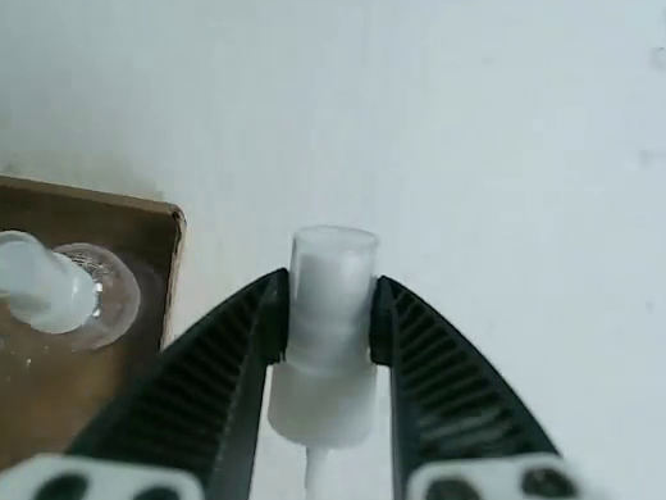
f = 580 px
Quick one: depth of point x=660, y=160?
40.8 centimetres
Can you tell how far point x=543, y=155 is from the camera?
39.2 centimetres
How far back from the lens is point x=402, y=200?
36.9 centimetres
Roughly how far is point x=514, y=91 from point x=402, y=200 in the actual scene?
11.3 centimetres
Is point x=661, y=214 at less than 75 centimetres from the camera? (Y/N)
Y
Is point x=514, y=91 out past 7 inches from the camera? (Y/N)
Y
